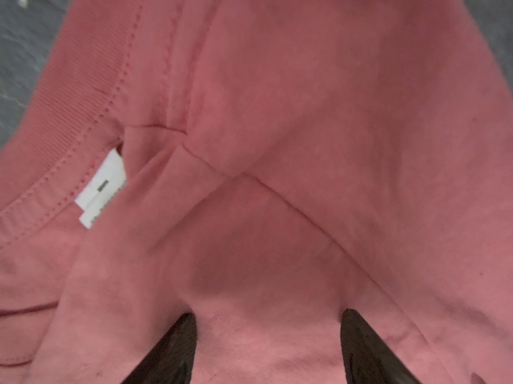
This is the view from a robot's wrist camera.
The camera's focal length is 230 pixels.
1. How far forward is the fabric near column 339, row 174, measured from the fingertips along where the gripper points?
2.3 centimeters
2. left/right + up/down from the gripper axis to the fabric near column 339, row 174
2.9 centimeters right, 5.4 centimeters up
